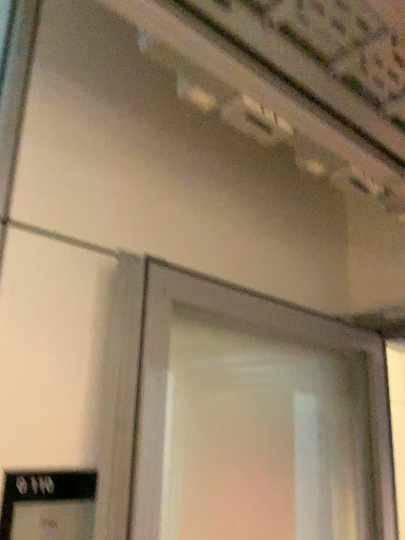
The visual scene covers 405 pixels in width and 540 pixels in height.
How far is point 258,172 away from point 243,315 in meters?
0.46

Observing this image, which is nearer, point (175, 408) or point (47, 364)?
point (47, 364)

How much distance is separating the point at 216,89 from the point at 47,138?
379 mm

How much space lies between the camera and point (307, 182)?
1.72 metres

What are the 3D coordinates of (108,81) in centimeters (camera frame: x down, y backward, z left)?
(-44, -122, 22)

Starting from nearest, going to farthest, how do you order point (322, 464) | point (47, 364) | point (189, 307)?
point (47, 364)
point (189, 307)
point (322, 464)

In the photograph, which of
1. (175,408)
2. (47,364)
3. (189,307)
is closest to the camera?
(47,364)

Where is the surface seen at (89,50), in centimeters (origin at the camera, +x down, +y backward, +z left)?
(-50, -119, 26)

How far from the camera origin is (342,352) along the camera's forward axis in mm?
1665

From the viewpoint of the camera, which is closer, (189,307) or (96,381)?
(96,381)

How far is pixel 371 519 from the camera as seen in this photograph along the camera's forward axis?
1496mm

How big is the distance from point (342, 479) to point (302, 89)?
1128mm

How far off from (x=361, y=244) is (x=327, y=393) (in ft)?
1.66

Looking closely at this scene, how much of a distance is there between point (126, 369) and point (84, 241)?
304 mm

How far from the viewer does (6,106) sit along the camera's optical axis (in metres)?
1.02

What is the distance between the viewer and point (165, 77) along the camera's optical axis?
1.33 metres

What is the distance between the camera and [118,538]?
0.85 meters

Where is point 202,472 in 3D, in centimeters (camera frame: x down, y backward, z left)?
(46, -119, 0)

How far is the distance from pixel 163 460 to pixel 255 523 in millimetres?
346

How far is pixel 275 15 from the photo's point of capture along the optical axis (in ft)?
2.41

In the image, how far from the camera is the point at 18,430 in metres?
0.92

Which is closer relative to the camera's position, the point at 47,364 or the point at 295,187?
the point at 47,364

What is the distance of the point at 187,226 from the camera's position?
51.2 inches
